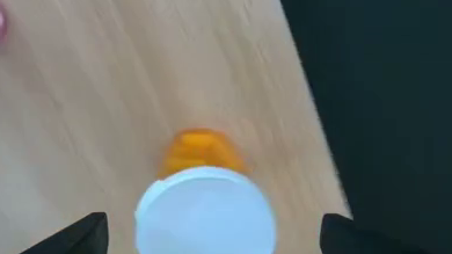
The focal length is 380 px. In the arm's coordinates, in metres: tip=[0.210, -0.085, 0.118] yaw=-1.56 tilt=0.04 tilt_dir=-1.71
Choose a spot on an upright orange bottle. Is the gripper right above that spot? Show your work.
Upright orange bottle: pixel (205, 220)
Spot straight below the gripper: (216, 228)
Offset right in the picture ≈ -0.003 m
Offset up in the picture ≈ 0.003 m
Picture right, in the arm's axes = (cos(yaw), sin(yaw)) = (cos(-1.56), sin(-1.56)) = (0.011, -1.000)
Picture up, in the arm's axes = (-sin(yaw), cos(yaw)) = (1.000, 0.011)
Move = offset right × picture right + offset up × picture up = -0.003 × (0.011, -1.000) + 0.003 × (1.000, 0.011) = (0.003, 0.003) m
Target = tip + move = (0.210, -0.085) + (0.003, 0.003) = (0.213, -0.082) m
Distance to move = √(0.003² + 0.003²) = 0.004 m
Lined up (within 0.02 m)? 0.004 < 0.02, so yes
